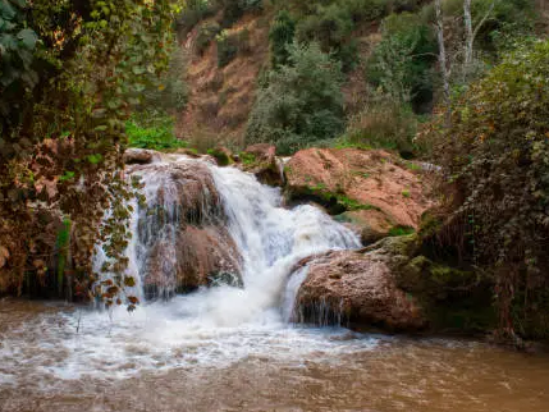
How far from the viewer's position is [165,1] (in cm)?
334

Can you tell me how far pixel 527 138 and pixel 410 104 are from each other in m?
13.2

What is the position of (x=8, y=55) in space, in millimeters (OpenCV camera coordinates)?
(-1342, -758, 2535)

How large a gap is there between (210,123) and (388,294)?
20236 millimetres

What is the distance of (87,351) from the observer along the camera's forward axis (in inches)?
201

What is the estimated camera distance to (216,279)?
761cm

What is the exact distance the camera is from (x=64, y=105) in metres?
3.25

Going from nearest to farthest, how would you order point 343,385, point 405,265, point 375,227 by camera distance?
1. point 343,385
2. point 405,265
3. point 375,227

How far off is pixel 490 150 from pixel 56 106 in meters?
3.94

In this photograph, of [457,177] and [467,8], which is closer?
[457,177]

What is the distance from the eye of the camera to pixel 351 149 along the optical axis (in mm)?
11750

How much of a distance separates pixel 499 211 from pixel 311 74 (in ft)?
43.2

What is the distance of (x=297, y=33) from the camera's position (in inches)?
861

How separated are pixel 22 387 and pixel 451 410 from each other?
320 centimetres

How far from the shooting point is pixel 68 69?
3184mm

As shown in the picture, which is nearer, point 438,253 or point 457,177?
point 457,177

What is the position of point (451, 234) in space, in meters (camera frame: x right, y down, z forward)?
(2.01, 0.33, 6.15)

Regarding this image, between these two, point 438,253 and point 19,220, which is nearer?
point 19,220

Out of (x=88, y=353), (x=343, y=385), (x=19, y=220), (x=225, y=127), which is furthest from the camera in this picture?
(x=225, y=127)

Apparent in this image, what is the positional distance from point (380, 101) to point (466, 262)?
1073 cm

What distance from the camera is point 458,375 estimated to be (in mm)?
4484

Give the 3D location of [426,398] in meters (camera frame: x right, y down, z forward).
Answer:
(1.11, 1.41, 3.97)

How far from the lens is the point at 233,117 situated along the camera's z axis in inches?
946
